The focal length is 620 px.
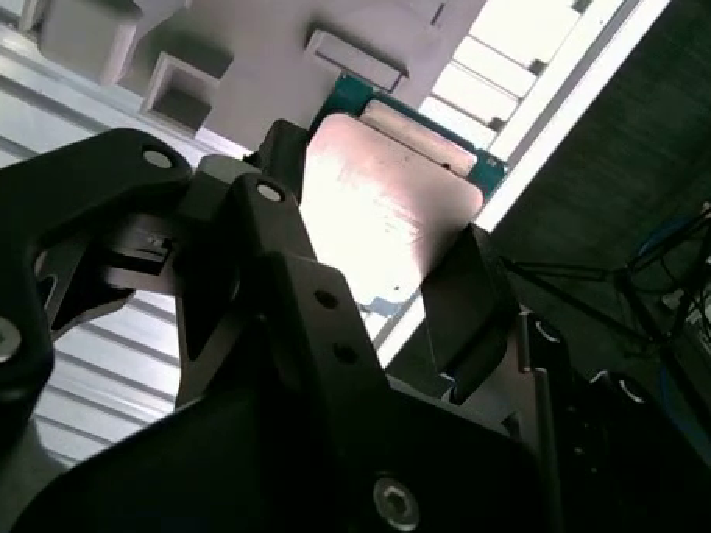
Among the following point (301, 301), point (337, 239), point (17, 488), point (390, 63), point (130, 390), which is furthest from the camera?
point (130, 390)

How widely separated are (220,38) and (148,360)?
10.27 inches

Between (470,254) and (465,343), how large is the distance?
23 mm

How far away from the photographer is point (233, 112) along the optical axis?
0.362 metres

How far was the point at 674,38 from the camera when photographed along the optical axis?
3.764 ft

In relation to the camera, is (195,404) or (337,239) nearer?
(195,404)

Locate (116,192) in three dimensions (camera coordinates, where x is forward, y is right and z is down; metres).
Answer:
(0.094, -0.037, -0.011)

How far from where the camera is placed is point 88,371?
487 mm

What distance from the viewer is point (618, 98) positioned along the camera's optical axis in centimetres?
121.3

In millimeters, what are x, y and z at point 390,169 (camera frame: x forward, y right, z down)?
(141, 8, -22)

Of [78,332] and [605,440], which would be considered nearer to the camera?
[605,440]

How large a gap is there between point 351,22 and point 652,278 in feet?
4.021

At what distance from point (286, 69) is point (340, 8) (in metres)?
0.046

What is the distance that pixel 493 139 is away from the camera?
1.246 feet

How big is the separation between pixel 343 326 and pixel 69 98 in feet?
1.135

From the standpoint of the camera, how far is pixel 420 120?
139 mm

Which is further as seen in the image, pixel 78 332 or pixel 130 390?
pixel 130 390

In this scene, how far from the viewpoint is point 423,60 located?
1.129 feet

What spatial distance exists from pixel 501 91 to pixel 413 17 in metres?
0.070

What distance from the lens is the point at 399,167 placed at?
0.464ft

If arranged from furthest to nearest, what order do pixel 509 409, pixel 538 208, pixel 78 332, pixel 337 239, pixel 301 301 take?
pixel 538 208 → pixel 78 332 → pixel 337 239 → pixel 509 409 → pixel 301 301

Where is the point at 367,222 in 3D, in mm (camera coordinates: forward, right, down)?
(149, 3, -11)

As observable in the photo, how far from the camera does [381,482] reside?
6.6 centimetres
